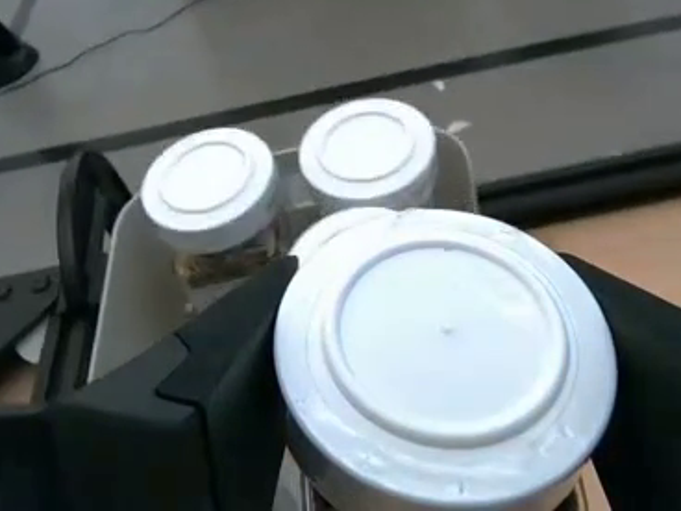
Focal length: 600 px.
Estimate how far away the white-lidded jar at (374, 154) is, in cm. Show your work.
True size ≈ 4.4 cm
Endpoints: (298, 158), (435, 151)
Size in the image = √((435 - 298)² + (158 - 151)²) = 137 px
Distance from the camera = focal length · true size / size in the image = 600 · 4.4 / 137 = 19.3 cm
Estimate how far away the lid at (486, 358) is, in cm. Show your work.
True size ≈ 4.4 cm
Endpoints: (276, 358), (613, 358)
Size in the image = 613 - 276 = 337 px
Distance from the camera = focal length · true size / size in the image = 600 · 4.4 / 337 = 7.8 cm
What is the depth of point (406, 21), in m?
1.87
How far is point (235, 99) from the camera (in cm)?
175.2
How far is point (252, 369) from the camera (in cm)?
7.5
